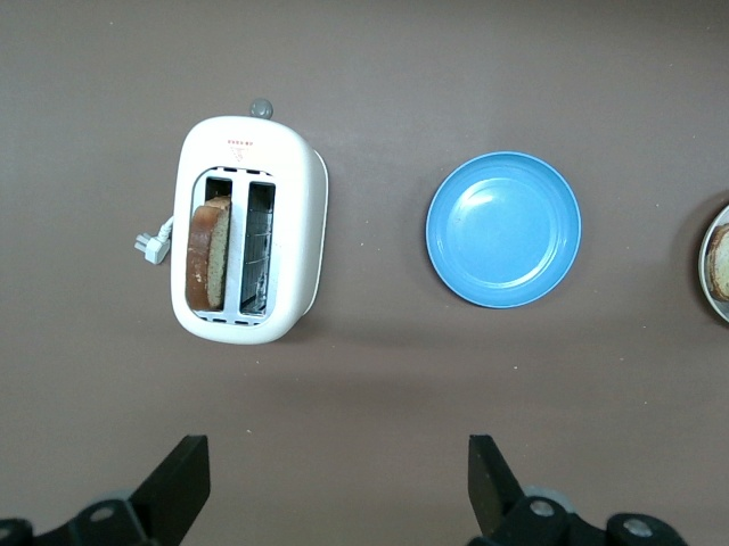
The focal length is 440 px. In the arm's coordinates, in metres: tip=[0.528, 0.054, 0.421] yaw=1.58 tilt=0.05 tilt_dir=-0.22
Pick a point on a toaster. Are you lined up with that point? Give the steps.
Toaster: pixel (252, 162)
Going straight down, the gripper lands at: (364, 279)
Error right in the image ≈ -0.098 m
Error up in the image ≈ 0.136 m
Image right, in the arm's axes = (cos(yaw), sin(yaw)) = (cos(1.58), sin(1.58)) = (-0.009, 1.000)
Image up, in the arm's axes = (-sin(yaw), cos(yaw)) = (-1.000, -0.009)
Move = error right × image right + error up × image up = -0.098 × (-0.009, 1.000) + 0.136 × (-1.000, -0.009) = (-0.135, -0.099) m
Target = tip + move = (0.528, 0.054) + (-0.135, -0.099) = (0.393, -0.045) m
Distance to move = √((-0.135)² + (-0.099)²) = 0.167 m
Lined up (within 0.02 m)? 0.167 ≥ 0.02, so no
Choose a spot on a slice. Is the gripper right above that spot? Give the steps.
Slice: pixel (206, 243)
Going straight down, the gripper lands at: (364, 279)
Error right in the image ≈ -0.130 m
Error up in the image ≈ 0.063 m
Image right, in the arm's axes = (cos(yaw), sin(yaw)) = (cos(1.58), sin(1.58)) = (-0.009, 1.000)
Image up, in the arm's axes = (-sin(yaw), cos(yaw)) = (-1.000, -0.009)
Move = error right × image right + error up × image up = -0.130 × (-0.009, 1.000) + 0.063 × (-1.000, -0.009) = (-0.062, -0.131) m
Target = tip + move = (0.528, 0.054) + (-0.062, -0.131) = (0.466, -0.077) m
Distance to move = √((-0.062)² + (-0.131)²) = 0.145 m
Lined up (within 0.02 m)? 0.145 ≥ 0.02, so no
